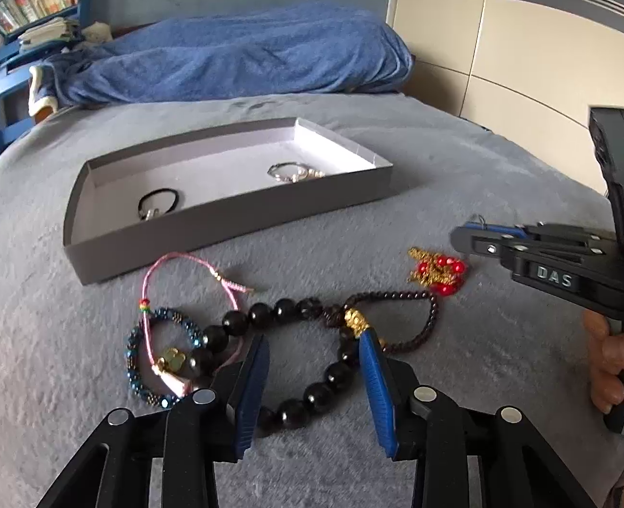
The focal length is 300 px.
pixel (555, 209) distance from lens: 0.357 meters
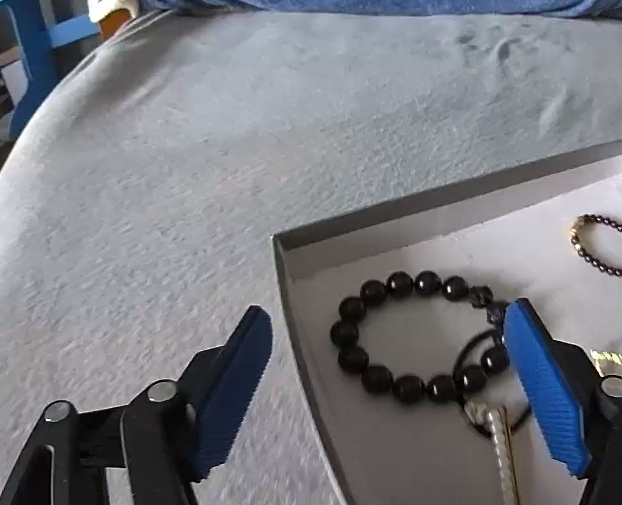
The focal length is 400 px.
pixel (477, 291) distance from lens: 0.194 meters
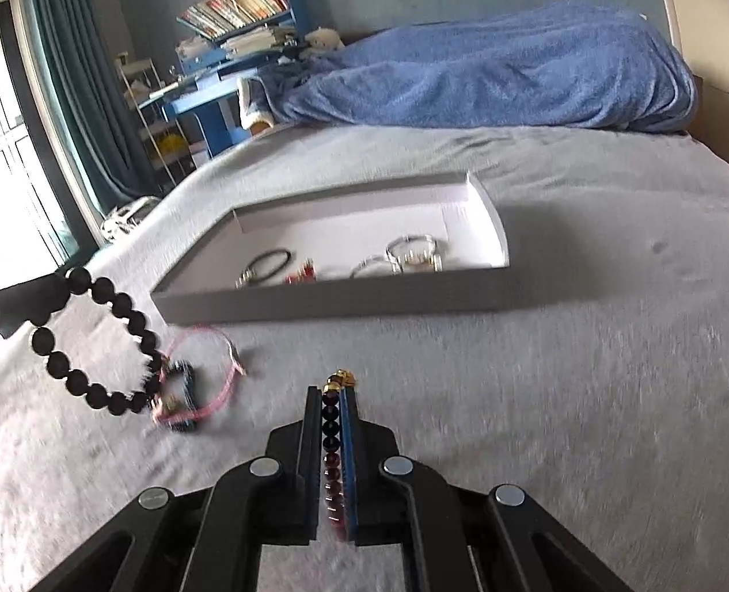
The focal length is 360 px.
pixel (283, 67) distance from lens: 1.075 meters
